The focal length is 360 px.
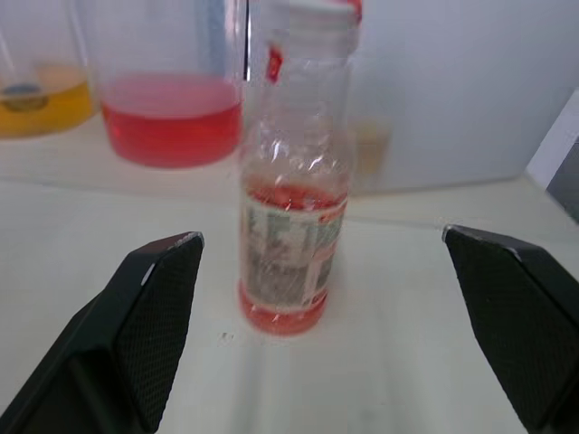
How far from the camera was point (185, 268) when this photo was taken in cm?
8.5

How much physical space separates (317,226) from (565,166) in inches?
17.70

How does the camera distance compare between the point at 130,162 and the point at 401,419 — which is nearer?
the point at 401,419

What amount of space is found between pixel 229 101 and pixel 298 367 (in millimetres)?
290

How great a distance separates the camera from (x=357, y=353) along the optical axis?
23.5 centimetres

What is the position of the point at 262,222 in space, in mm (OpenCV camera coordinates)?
(-16, 5, 193)

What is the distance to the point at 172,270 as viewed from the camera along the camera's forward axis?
0.08 meters

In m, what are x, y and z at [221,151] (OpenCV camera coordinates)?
(-0.083, -0.073, 0.417)

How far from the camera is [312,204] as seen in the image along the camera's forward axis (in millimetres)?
184

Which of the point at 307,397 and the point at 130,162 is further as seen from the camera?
the point at 130,162

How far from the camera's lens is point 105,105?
1.252ft

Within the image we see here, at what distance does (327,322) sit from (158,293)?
0.20 m

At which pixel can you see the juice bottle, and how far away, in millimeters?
(289,227), 192 millimeters

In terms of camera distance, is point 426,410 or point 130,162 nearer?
point 426,410

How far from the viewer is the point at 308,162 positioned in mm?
176

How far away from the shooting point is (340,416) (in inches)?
7.93

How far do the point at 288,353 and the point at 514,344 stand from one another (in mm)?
178

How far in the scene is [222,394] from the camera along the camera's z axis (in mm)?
205
